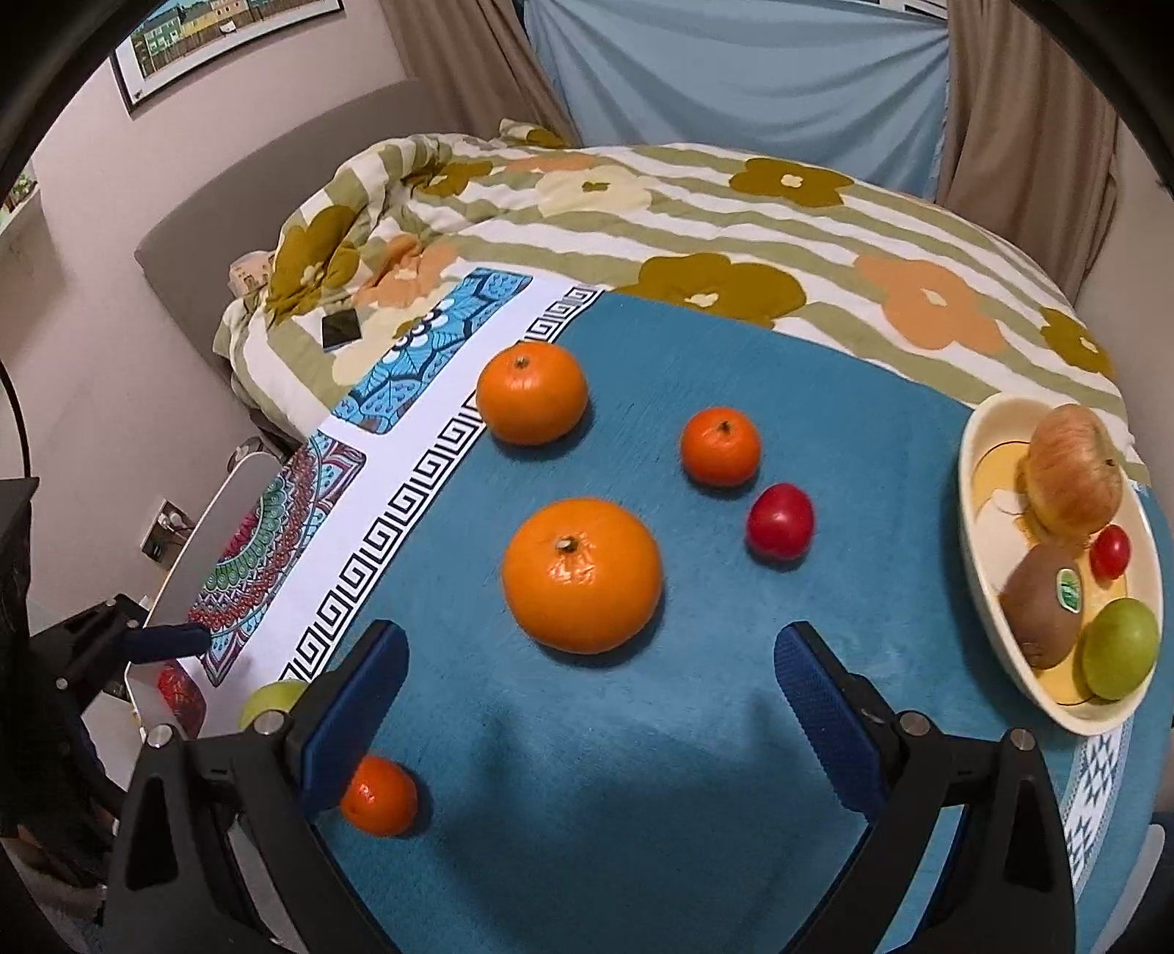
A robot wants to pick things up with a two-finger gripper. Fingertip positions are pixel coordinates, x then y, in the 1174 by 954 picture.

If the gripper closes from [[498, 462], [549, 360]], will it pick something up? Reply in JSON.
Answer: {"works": true}

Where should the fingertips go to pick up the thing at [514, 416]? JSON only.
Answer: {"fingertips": [[467, 434], [607, 384]]}

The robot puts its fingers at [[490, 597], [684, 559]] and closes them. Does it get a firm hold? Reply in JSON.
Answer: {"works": true}

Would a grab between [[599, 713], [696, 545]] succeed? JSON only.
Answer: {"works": false, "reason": "slips"}

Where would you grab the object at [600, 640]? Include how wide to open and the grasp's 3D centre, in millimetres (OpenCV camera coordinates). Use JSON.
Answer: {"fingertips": [[492, 627], [680, 543]], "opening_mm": 83, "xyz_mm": [-1, 33, 175]}

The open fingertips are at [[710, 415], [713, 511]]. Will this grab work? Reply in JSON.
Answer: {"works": true}

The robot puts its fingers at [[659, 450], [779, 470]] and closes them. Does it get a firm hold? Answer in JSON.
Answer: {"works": true}

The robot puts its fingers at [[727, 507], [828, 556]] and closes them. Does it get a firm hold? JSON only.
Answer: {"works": true}

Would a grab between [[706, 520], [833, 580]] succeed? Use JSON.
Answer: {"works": true}

